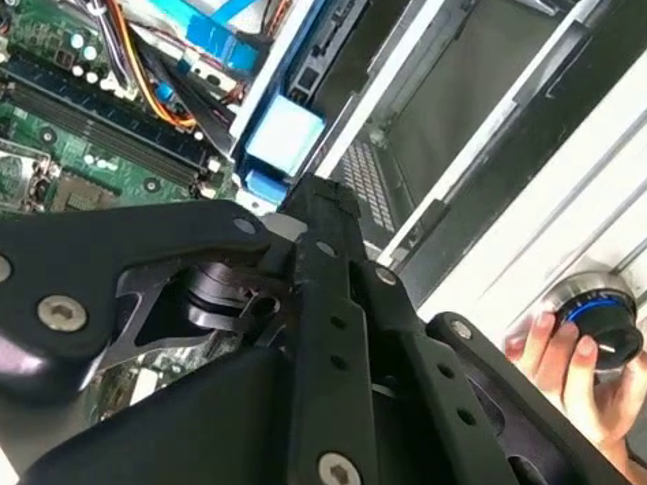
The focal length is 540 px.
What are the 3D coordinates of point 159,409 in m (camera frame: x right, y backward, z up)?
(-0.021, -0.067, -0.021)

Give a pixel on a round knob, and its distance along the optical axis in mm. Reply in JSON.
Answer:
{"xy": [597, 320], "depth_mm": 425}

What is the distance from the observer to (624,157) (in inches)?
15.65

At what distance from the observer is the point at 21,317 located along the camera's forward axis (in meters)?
0.064

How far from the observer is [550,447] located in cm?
9.8

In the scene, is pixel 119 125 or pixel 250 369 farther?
pixel 119 125

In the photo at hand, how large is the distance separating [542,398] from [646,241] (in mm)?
391

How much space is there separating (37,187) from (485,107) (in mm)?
295

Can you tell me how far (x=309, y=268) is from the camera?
0.110 m

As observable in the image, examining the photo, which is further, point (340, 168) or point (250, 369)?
point (340, 168)

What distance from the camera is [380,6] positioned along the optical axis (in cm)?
19.1

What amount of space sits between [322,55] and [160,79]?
0.423 ft

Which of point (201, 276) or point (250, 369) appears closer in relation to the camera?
point (250, 369)

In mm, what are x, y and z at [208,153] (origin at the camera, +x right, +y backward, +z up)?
(-75, -346, 57)

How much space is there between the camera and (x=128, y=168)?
1.192 ft

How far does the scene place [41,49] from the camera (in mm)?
318

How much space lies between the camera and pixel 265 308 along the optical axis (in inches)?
4.21
